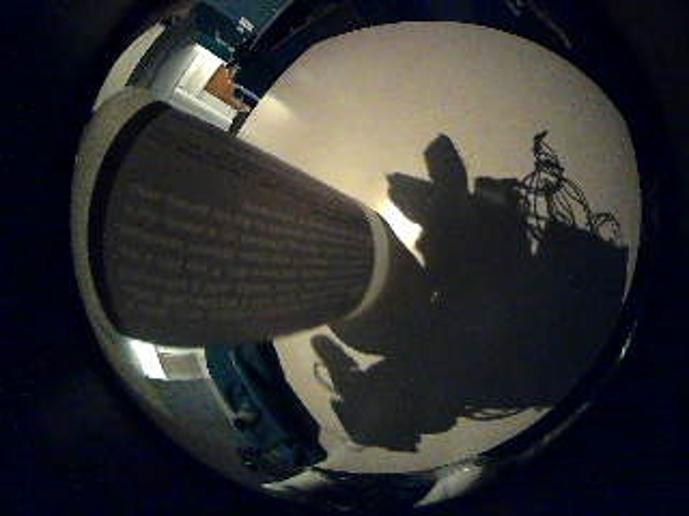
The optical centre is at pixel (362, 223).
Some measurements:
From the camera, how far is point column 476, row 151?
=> 88 millimetres from the camera.
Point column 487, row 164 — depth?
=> That's 83 millimetres.
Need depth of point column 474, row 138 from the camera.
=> It's roughly 90 millimetres from the lens.
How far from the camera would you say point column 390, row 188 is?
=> That's 110 millimetres.
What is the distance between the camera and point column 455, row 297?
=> Close to 76 millimetres.
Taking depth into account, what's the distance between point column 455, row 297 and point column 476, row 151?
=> Best guess: 90 millimetres.
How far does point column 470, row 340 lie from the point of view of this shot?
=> Close to 64 millimetres.
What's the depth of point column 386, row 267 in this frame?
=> Around 65 millimetres.
